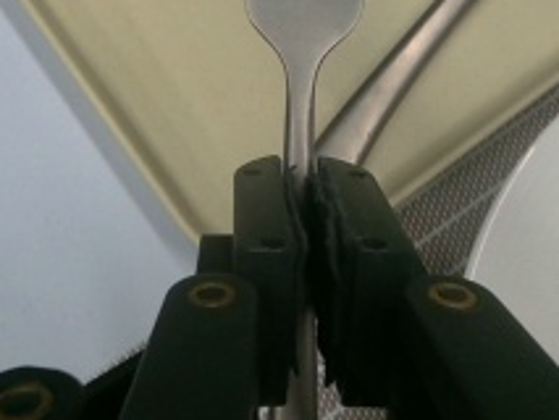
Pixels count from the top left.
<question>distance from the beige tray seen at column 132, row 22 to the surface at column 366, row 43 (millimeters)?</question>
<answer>They're about 80 mm apart.</answer>
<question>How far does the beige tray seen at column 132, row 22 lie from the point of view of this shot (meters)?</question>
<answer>Roughly 0.192 m from the viewpoint.</answer>
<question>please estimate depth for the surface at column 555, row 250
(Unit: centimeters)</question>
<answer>15.2 cm from the camera.</answer>
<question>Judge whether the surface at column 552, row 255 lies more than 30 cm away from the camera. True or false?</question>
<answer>False</answer>
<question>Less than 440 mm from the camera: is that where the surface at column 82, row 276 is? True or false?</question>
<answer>True</answer>
